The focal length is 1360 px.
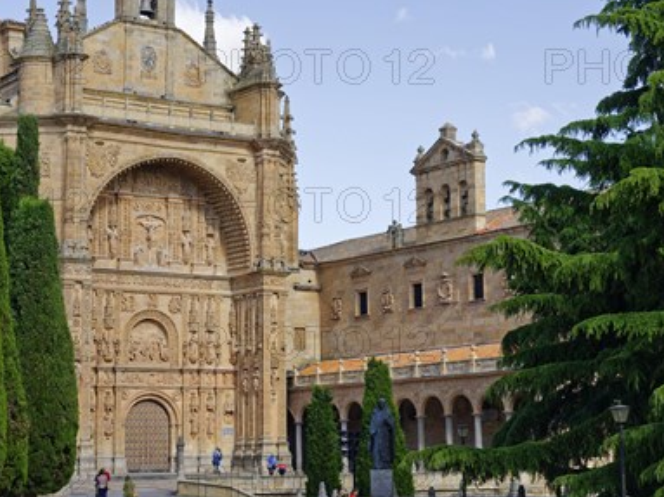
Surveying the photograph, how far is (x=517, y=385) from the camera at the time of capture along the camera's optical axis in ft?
74.4

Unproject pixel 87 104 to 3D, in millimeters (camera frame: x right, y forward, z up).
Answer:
(-8581, 48001, 5053)

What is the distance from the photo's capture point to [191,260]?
51531 mm

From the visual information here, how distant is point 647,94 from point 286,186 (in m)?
32.5

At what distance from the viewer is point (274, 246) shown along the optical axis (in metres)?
50.7

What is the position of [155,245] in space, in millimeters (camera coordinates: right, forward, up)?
(-6577, 50783, 129)

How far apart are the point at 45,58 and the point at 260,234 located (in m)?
10.0

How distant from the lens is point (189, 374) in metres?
51.0

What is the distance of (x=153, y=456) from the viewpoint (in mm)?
50237

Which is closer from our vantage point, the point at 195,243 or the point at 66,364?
the point at 66,364

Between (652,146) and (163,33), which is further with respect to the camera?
(163,33)

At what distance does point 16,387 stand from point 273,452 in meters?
26.7

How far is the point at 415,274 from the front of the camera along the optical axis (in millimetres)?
56115

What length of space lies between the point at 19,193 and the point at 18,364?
5029 millimetres

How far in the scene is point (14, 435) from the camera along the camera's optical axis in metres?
23.5

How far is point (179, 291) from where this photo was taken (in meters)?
51.0

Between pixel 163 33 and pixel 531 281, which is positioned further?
pixel 163 33

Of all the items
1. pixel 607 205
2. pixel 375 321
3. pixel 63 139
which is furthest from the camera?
pixel 375 321

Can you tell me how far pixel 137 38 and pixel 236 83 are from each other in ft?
13.8

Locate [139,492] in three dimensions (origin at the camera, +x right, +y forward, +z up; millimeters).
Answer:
(-5871, 41654, -7462)

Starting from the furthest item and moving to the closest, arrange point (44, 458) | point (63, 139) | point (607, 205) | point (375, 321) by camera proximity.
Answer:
point (375, 321) → point (63, 139) → point (44, 458) → point (607, 205)

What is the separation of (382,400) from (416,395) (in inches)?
754

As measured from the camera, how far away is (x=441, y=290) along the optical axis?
179ft
